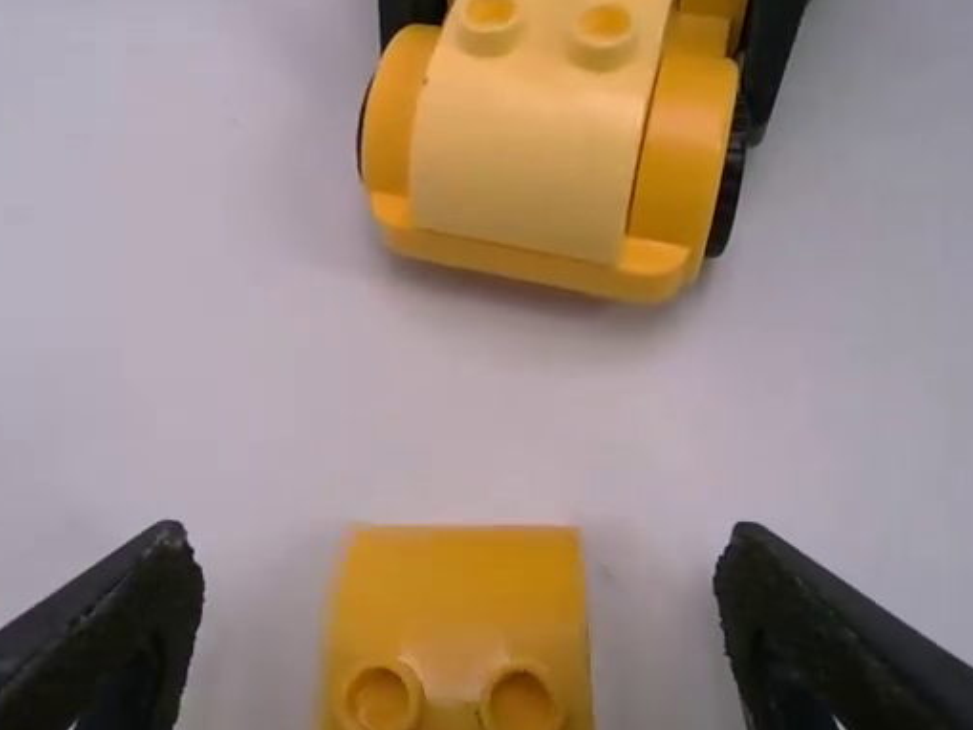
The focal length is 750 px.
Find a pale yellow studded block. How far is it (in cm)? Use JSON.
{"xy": [532, 113], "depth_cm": 10.7}
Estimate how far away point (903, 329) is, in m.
0.12
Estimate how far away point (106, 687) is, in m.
0.07
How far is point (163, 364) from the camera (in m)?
0.14
